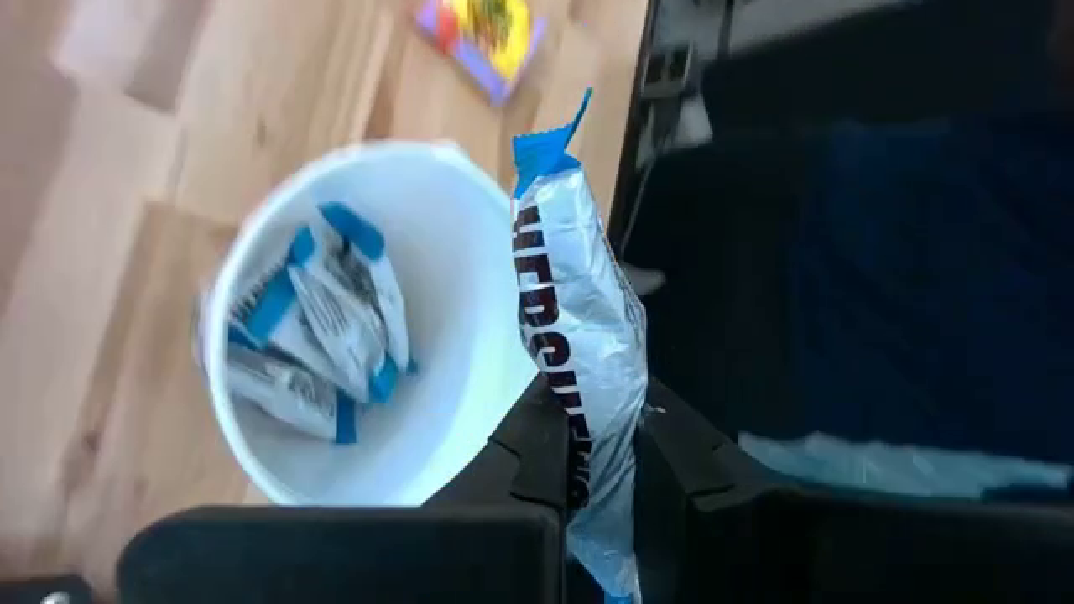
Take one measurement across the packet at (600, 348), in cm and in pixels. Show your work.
Real size: about 1.7 cm
Endpoints: (538, 362), (643, 339)
Size in pixels = sqrt((643 - 538)^2 + (362 - 339)^2) = 107 px
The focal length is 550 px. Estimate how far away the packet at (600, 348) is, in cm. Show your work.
Distance from the camera = focal length * real size / size in pixels = 550 * 1.7 / 107 = 8.7 cm
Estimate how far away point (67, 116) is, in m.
0.222
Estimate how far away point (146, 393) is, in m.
0.244
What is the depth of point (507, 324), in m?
0.267
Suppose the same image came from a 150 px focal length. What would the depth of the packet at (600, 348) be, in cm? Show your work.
Distance from the camera = focal length * real size / size in pixels = 150 * 1.7 / 107 = 2.4 cm
